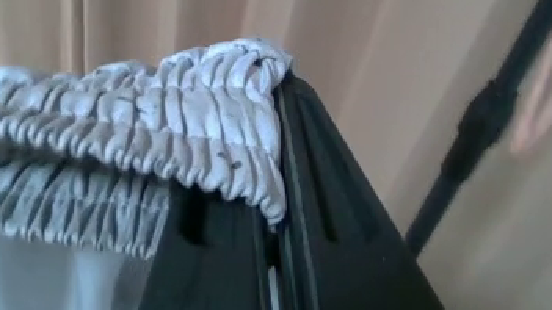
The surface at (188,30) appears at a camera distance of 784 mm.
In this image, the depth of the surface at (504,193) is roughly 801 mm.
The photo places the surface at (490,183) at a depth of 797 mm.
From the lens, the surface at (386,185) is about 863 mm away.
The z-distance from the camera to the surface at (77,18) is 847 mm.
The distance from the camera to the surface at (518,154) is 750 mm.
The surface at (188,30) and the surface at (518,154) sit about 511 mm from each other.
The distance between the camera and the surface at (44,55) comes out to 905 mm.
